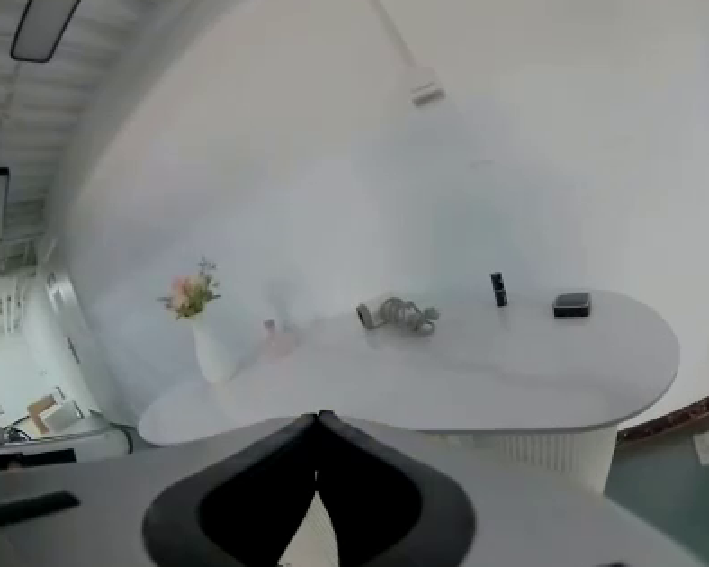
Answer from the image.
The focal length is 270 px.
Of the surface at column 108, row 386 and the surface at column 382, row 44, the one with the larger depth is the surface at column 108, row 386.
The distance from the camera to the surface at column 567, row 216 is twenty-five inches.
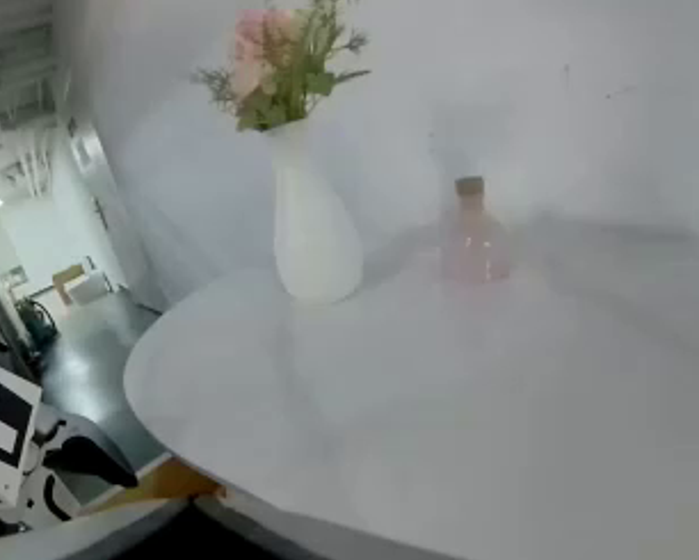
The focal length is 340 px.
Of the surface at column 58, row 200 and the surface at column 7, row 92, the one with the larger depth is the surface at column 58, row 200.
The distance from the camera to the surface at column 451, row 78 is twenty-three inches.
